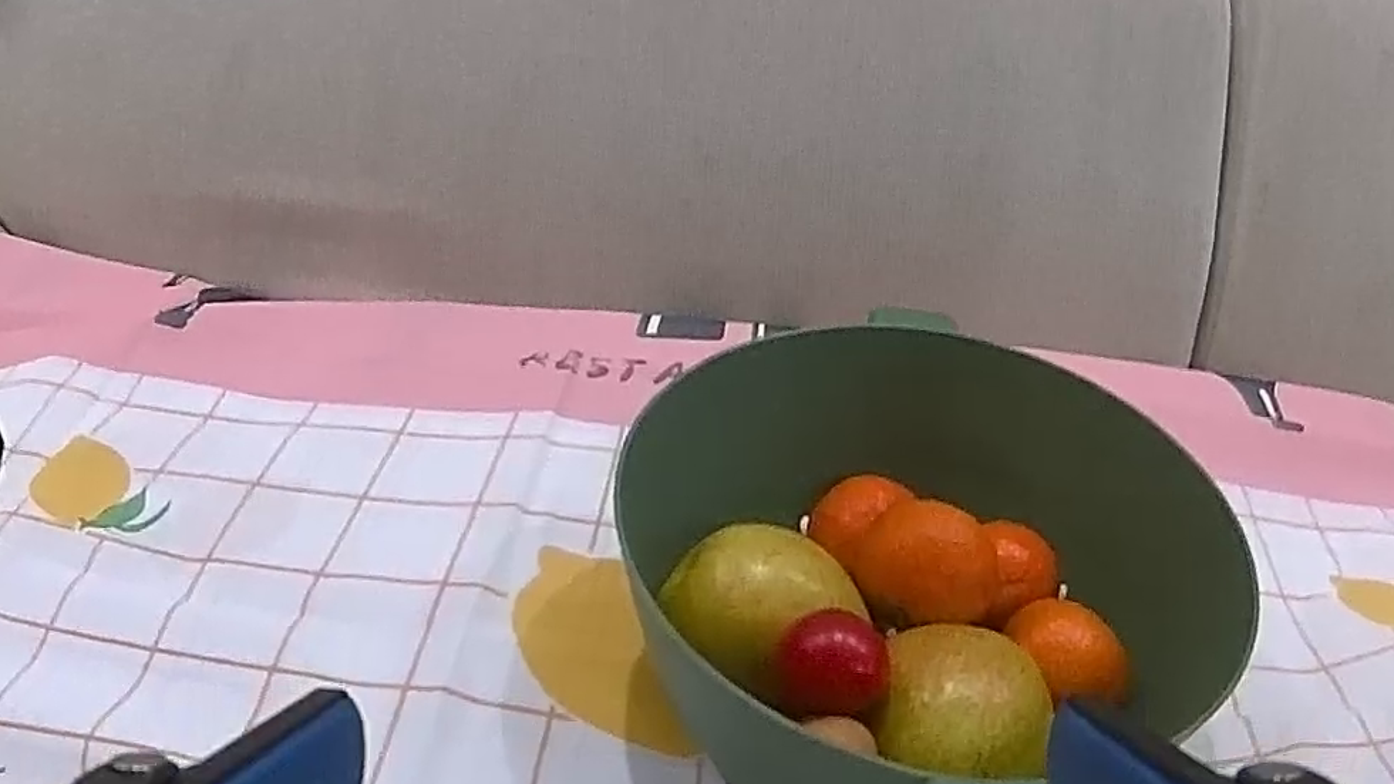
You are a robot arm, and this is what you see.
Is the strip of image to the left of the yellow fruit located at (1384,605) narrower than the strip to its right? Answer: no
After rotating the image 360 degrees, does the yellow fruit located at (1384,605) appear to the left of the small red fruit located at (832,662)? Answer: no
